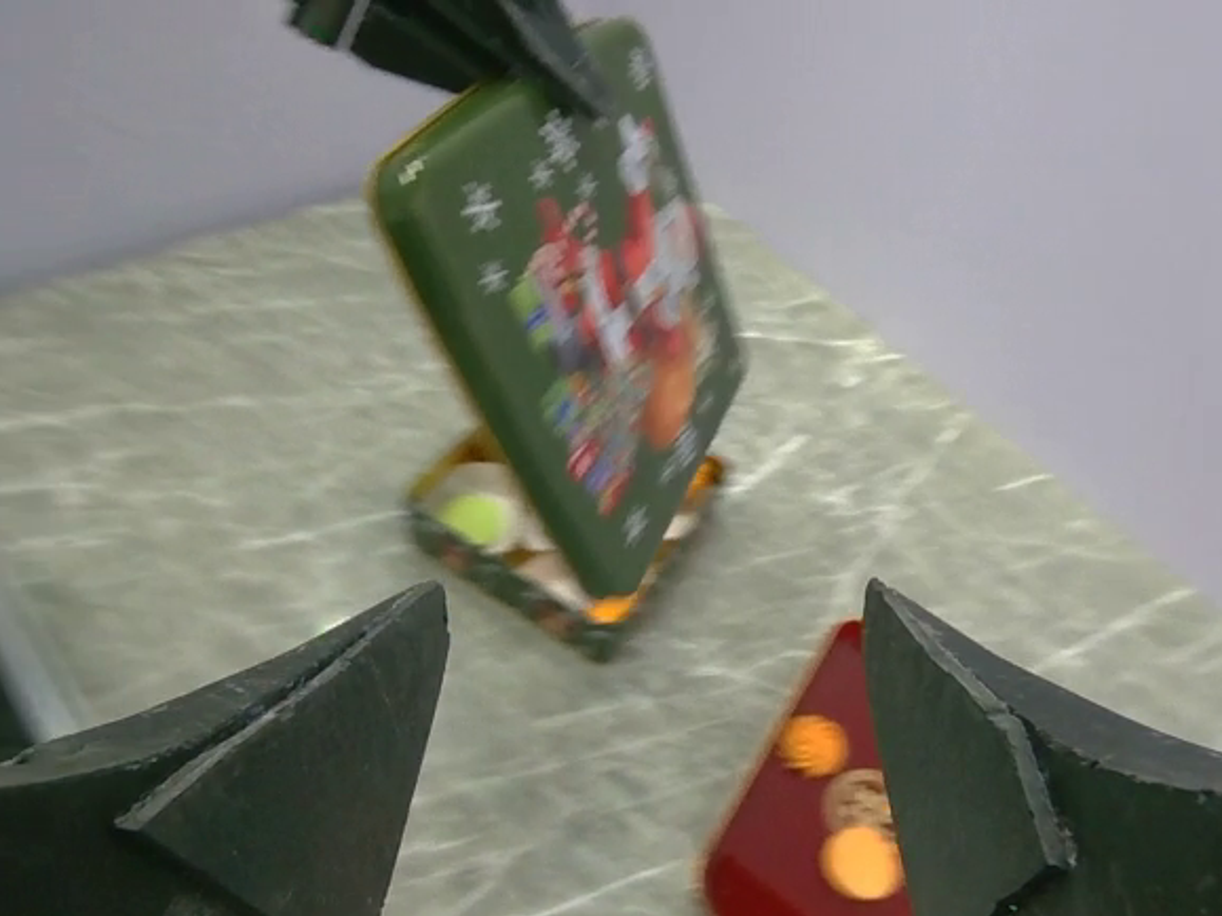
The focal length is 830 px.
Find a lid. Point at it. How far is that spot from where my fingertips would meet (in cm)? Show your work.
Where the fingertips would meet: at (648, 605), depth: about 14.9 cm
Lid: at (543, 231), depth: about 26.4 cm
Forward = object depth - fingertip depth = 26.4 - 14.9 = 11.5 cm
Right of the fingertips: about -3.8 cm
Down from the fingertips: about -10.5 cm
Straight-line distance = sqrt(forward^2 + right^2 + down^2) = sqrt(11.5^2 + (-3.8)^2 + (-10.5)^2) = 16.0 cm
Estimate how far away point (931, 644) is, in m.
0.111
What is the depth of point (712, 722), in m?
0.547
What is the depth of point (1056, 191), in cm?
64.0
